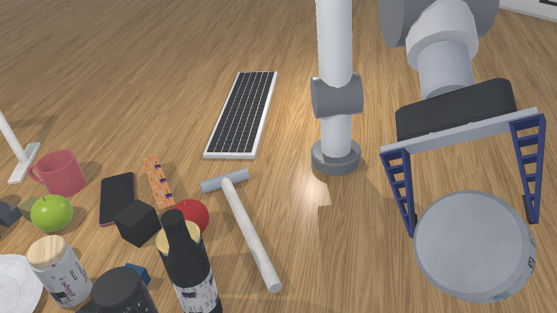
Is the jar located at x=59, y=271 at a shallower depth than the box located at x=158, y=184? Yes.
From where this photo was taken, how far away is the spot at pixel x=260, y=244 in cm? 77.2 centimetres.
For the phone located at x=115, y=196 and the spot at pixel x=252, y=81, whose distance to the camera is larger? The spot at pixel x=252, y=81.
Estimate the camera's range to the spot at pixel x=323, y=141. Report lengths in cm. 92.6 centimetres.
